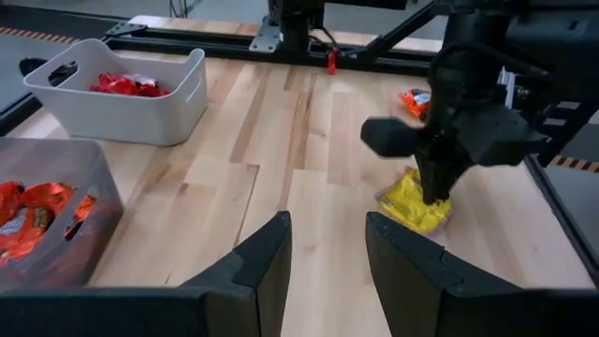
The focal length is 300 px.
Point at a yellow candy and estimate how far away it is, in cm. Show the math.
Location: (423, 216)
Edge pixels: (394, 185), (439, 226)
Size in the image = sqrt((439 - 394)^2 + (226 - 185)^2) = 61 px
Physical size: about 6.7 cm
Distance from the camera = focal length * physical size / size in the image = 300 * 6.7 / 61 = 33.0 cm
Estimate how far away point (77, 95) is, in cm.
35.6
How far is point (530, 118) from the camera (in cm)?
59.8
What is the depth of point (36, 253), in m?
0.220
